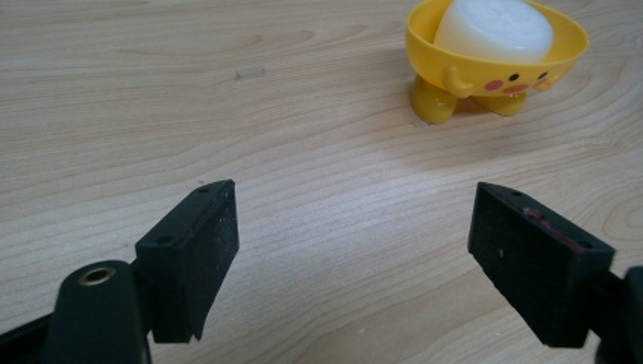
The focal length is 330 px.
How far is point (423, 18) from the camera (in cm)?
21.2
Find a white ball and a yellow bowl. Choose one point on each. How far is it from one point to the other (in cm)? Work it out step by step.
White ball: at (496, 31), depth ≈ 18.7 cm
Yellow bowl: at (457, 76), depth ≈ 18.9 cm
Offset in the image plane ≈ 3.4 cm
Depth offset = 18.9 - 18.7 = 0.2 cm
Total distance = sqrt(offset in the image plane^2 + depth offset^2) = sqrt(3.4^2 + 0.2^2) = 3.4 cm
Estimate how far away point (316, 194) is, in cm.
18.4
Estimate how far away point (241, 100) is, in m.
0.214
